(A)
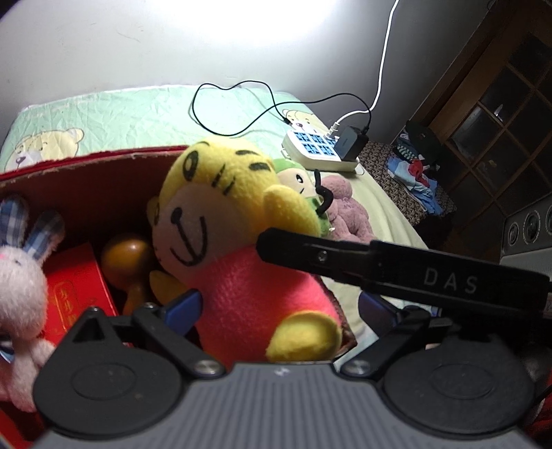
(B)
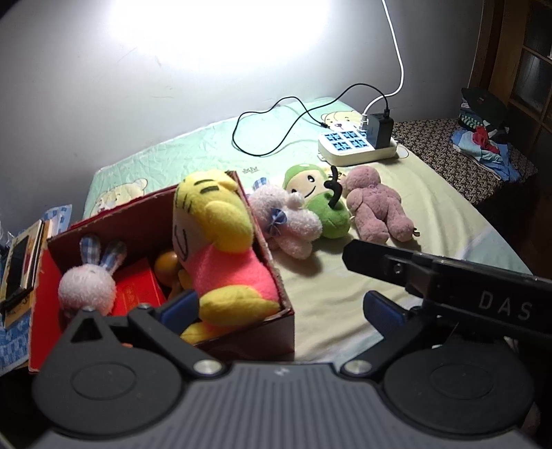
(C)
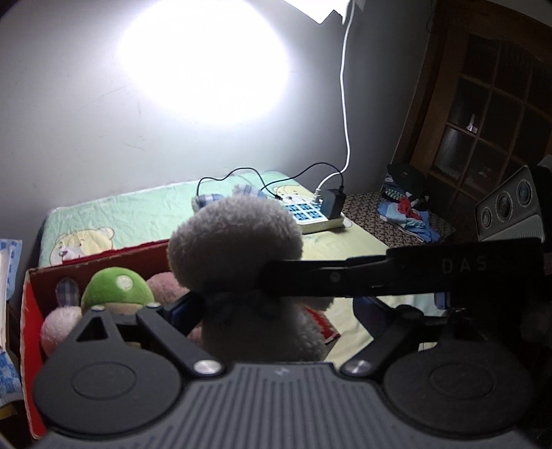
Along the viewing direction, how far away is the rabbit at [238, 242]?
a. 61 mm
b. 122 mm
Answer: b
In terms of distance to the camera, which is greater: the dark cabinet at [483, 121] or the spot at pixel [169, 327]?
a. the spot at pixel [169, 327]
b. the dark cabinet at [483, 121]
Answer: b
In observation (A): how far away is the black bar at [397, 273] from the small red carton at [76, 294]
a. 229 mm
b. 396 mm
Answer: a
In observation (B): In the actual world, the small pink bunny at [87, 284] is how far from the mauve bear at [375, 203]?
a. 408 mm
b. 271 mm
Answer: a
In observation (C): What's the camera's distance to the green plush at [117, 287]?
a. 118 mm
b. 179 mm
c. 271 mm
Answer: b
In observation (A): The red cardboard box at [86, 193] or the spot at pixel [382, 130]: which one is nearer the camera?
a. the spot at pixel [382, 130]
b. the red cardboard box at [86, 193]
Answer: b
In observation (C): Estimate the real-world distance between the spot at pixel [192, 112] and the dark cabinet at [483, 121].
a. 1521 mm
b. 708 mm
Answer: a
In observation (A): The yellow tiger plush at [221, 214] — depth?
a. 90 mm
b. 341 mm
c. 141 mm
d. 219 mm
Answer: c
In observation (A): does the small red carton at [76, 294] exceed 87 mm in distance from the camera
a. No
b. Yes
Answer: b
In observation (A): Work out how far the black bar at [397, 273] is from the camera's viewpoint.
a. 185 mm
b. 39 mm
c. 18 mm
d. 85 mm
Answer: d
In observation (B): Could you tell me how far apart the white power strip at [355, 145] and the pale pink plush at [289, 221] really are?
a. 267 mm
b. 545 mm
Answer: a
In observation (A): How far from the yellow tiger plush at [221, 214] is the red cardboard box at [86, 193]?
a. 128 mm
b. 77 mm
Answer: a
